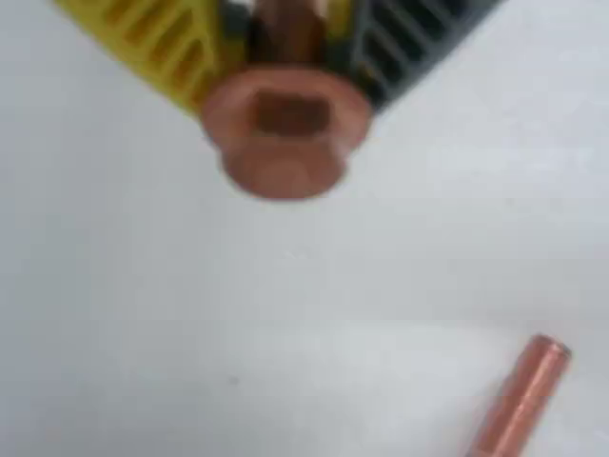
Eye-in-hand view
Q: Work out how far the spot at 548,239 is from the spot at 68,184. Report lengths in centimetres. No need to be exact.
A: 23
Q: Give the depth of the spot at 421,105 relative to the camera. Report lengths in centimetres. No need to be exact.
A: 20
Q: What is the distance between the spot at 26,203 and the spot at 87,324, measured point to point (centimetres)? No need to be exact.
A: 7
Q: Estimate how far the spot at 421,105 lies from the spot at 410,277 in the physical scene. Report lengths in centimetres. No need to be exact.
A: 8
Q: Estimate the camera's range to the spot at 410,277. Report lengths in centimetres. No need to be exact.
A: 20
